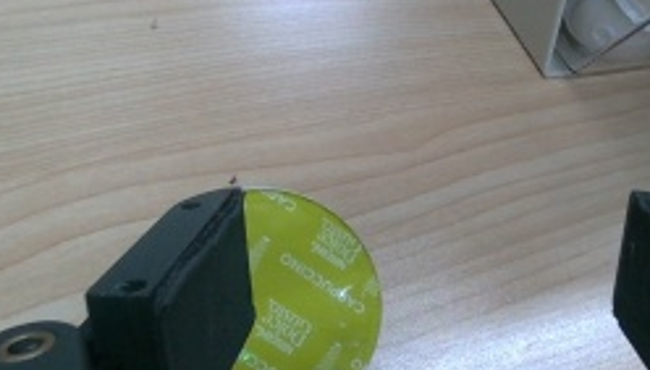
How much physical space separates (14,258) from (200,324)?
0.378ft

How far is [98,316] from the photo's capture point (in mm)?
72

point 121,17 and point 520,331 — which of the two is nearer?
point 520,331

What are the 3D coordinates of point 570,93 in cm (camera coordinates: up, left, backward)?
(3.8, -10.0, -22.5)

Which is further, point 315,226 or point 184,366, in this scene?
point 315,226

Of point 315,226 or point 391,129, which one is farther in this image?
point 391,129

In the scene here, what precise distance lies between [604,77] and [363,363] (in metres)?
0.177

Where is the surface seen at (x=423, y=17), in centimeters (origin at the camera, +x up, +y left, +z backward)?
(7.3, -4.4, -25.2)

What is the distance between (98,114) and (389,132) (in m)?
0.100

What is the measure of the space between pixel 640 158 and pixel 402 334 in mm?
120

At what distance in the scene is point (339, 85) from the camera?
222 millimetres

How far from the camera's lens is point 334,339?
0.124m

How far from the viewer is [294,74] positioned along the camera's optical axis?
22.5cm

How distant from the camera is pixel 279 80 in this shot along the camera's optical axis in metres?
0.222

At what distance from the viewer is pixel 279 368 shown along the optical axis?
0.121 meters

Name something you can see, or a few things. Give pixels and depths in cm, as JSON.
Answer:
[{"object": "yellow-green coffee capsule", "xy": [310, 316], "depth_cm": 12.5}]

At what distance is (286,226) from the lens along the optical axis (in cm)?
13.0

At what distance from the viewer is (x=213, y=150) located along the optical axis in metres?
0.199
